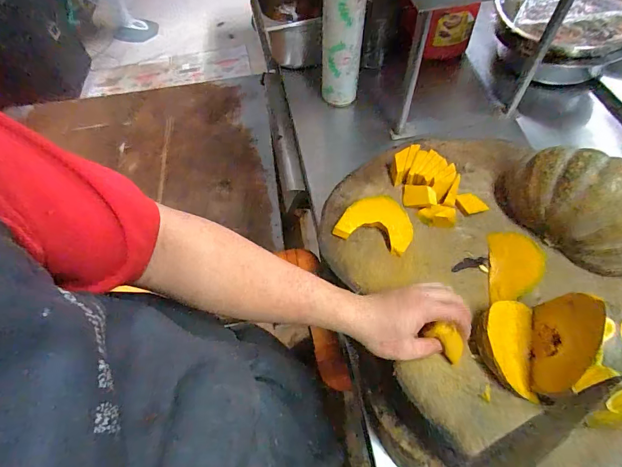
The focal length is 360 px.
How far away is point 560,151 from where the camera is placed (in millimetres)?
469

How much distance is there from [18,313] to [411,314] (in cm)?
33.9

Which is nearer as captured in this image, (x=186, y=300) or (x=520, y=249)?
(x=186, y=300)

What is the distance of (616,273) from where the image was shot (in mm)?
465

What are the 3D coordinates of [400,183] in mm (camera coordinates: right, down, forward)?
(141, -78, 566)

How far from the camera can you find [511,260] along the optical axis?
0.48 m

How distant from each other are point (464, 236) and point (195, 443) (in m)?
0.43

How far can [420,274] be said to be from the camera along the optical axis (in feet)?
1.61

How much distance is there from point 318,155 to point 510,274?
697 mm

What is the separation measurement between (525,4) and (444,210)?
75.1cm

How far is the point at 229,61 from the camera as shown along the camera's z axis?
254.2 centimetres

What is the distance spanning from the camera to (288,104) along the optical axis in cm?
107.2

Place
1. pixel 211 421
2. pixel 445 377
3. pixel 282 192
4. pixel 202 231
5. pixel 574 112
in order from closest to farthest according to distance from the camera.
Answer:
pixel 211 421
pixel 202 231
pixel 445 377
pixel 282 192
pixel 574 112

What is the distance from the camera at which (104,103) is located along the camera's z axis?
7.558 ft

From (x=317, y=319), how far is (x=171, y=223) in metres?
0.18

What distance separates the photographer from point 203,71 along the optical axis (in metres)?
2.58

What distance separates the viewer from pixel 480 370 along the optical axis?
0.42 metres

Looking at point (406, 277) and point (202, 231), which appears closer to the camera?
point (202, 231)

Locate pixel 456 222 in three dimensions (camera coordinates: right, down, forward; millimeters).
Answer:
(213, -16, 528)

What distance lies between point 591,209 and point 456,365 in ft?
0.84

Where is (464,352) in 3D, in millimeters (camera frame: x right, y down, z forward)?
(180, 139, 423)

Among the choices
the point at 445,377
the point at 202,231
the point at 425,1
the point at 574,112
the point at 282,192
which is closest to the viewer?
the point at 202,231

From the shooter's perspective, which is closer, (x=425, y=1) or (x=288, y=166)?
(x=425, y=1)
